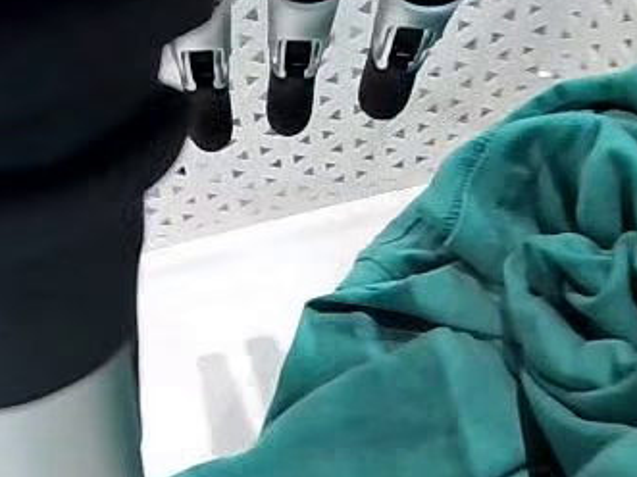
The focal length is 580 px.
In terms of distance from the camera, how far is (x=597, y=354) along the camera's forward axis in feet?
0.493

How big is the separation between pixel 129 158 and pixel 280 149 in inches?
9.17

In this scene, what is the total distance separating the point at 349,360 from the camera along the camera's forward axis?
7.18 inches

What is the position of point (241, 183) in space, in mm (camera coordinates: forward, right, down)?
(297, -40, -29)

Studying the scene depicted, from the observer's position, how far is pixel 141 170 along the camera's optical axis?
61 millimetres

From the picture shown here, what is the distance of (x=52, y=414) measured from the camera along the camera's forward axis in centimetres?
7.2

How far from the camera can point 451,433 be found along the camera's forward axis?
161 millimetres

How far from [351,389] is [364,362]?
0.011 m

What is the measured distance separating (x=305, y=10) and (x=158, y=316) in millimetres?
200

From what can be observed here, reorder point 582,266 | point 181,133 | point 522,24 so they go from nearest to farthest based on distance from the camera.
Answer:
point 181,133, point 582,266, point 522,24

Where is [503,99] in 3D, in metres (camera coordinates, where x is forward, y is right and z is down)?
(0.288, 0.088, -0.068)

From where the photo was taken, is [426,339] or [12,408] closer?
[12,408]

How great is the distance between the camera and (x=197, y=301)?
286 millimetres

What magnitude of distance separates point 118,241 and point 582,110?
16.1cm

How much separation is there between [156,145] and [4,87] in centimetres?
1.8

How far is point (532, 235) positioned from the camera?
0.172m

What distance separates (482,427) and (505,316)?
0.031m

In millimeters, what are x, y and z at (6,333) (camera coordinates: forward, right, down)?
(63, -35, 11)

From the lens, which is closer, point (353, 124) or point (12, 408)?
point (12, 408)

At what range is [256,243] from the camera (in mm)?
306

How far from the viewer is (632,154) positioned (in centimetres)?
15.6

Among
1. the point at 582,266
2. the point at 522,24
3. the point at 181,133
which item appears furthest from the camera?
the point at 522,24

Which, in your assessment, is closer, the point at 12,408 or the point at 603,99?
the point at 12,408
